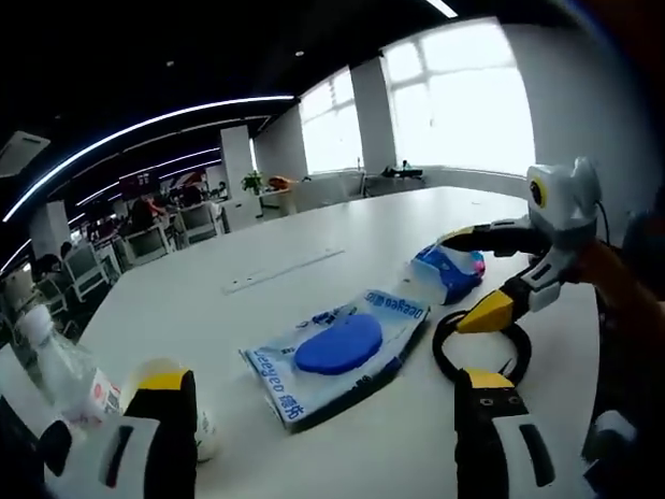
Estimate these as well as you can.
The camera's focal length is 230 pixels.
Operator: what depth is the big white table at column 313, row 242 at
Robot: 65.6 cm
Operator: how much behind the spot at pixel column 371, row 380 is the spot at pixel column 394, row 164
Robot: 239.7 cm
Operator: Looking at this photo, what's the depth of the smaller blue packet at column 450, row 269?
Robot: 31.3 cm
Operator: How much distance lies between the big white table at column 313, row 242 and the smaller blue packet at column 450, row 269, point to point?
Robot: 41.9 cm
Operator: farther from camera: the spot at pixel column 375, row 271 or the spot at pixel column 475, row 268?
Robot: the spot at pixel column 375, row 271
